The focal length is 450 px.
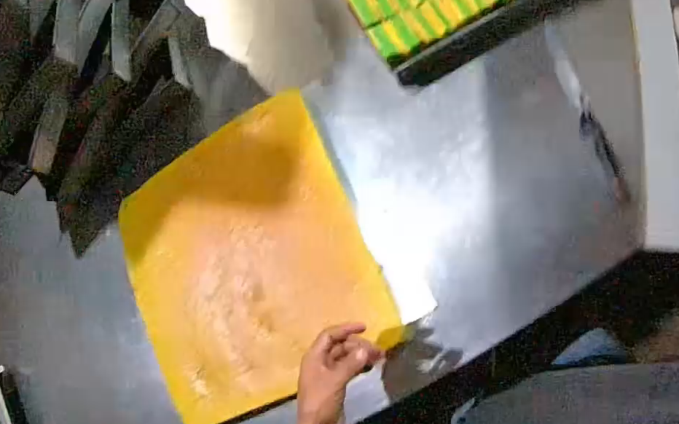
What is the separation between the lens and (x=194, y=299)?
2.220 feet

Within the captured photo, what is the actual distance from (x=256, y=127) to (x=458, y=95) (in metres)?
0.319

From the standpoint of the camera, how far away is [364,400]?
0.601 metres

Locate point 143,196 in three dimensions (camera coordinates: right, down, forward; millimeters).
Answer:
(-358, -24, 752)

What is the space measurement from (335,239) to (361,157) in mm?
141

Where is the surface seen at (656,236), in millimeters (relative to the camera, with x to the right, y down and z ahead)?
(418, 37, 491)

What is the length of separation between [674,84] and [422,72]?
388 millimetres

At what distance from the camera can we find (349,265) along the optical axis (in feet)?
1.989

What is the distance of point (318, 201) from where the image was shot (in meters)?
0.638

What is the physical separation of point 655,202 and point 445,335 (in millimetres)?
345

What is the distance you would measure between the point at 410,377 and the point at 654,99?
53.4cm

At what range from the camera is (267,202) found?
66.4 centimetres

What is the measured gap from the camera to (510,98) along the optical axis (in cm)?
60.3

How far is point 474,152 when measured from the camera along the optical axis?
24.09 inches

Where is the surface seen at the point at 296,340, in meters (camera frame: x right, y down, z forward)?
(-0.066, 0.176, 0.611)

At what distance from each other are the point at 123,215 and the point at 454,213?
58.6 centimetres

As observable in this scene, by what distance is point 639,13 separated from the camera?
537 millimetres

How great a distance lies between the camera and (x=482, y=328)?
0.562m
